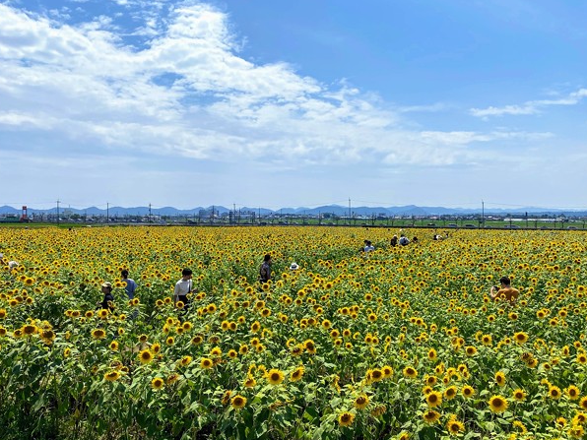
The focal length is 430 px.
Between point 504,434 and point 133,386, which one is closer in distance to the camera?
point 504,434

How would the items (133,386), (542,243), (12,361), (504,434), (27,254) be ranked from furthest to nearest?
(542,243) > (27,254) > (12,361) > (133,386) > (504,434)

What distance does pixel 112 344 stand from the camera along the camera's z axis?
5001 millimetres

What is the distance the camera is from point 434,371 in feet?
14.3

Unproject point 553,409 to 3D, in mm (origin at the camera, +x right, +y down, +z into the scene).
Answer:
(2321, 1701, 3877)

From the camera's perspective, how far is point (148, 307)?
1039 centimetres

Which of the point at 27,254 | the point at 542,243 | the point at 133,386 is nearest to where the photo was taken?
the point at 133,386

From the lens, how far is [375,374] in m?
3.91

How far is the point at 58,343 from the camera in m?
4.82

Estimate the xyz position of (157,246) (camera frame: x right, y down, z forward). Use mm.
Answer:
(-5954, 1169, 18907)

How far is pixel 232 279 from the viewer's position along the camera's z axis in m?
11.5

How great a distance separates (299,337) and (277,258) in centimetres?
1208

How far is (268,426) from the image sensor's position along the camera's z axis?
141 inches

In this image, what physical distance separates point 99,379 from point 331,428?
2.56 meters

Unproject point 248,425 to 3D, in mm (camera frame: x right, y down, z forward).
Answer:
(-363, 1671, 3512)

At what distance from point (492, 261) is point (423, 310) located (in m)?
7.53

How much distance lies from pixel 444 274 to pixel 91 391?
31.3 ft

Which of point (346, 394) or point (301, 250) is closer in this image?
point (346, 394)

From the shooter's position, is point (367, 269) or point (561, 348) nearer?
point (561, 348)

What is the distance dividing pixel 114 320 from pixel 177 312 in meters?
1.67

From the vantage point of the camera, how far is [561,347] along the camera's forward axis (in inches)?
228

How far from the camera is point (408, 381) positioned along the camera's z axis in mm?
3971

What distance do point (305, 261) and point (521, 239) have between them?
1107 centimetres
